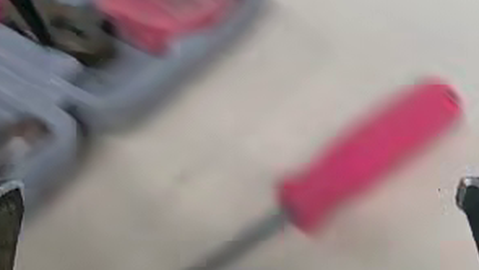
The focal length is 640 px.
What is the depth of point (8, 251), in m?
0.10
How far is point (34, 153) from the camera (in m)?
0.22
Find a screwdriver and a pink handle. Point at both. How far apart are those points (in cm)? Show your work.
Screwdriver: at (369, 150), depth ≈ 22.7 cm
Pink handle: at (409, 122), depth ≈ 23.6 cm
Difference across the image ≈ 2.1 cm
Depth difference = 23.6 - 22.7 = 0.9 cm
Distance = √(difference across the image² + depth difference²) = √(2.1² + 0.9²) = 2.3 cm
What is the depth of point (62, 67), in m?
0.25
